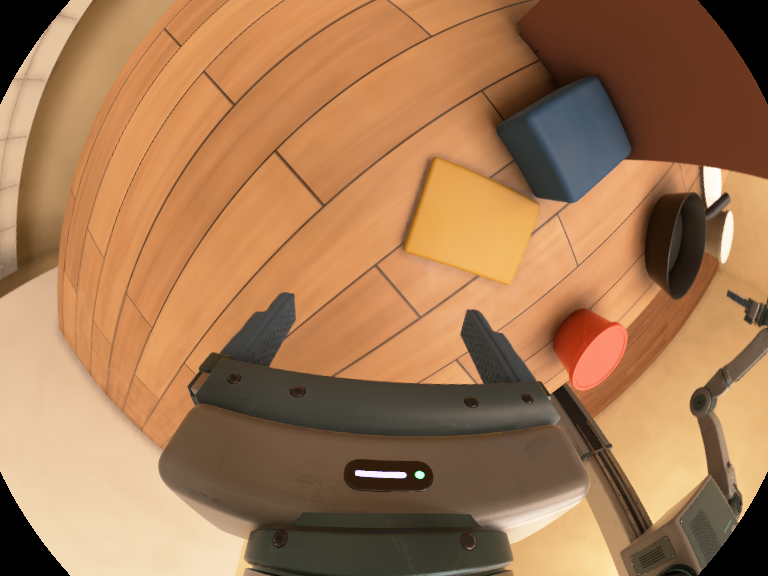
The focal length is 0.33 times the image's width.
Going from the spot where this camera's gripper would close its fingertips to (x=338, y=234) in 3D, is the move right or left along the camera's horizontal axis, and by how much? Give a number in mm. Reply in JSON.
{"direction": "left", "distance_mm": 43}

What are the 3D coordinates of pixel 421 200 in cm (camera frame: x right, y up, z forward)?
(3.5, 8.2, 23.0)

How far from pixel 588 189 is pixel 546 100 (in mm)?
86

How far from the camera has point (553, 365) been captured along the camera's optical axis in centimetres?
32.5

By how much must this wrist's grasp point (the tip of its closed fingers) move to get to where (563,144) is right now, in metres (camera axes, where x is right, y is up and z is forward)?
(0.150, 0.136, -0.011)

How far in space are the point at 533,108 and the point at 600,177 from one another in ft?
0.294

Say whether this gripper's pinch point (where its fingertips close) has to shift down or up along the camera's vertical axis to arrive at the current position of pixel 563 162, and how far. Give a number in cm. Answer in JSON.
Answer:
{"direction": "up", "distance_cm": 12.1}

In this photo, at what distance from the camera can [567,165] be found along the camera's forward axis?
158mm

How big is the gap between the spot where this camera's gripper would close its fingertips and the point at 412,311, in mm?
126

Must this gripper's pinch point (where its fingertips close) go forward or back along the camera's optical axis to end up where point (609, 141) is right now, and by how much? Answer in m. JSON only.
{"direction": "back", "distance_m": 0.018}

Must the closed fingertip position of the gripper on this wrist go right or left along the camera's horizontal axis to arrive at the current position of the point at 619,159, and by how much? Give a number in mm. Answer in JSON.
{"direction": "right", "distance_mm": 230}

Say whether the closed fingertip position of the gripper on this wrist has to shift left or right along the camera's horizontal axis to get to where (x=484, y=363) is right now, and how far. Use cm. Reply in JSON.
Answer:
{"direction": "right", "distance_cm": 5.6}

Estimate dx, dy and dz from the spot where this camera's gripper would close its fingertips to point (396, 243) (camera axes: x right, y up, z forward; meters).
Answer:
(0.015, 0.062, 0.092)

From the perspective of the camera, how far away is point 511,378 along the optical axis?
98mm

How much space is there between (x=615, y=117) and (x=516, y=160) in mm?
124

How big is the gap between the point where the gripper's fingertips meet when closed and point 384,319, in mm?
126

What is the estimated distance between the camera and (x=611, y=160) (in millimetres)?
152

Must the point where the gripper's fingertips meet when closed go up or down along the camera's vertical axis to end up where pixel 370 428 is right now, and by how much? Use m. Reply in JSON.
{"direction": "down", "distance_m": 0.017}

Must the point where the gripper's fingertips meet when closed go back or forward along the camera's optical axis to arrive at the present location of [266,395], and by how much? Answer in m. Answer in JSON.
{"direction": "back", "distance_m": 0.101}

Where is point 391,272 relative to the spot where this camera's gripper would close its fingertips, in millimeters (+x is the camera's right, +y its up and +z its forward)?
(10, 34, 104)
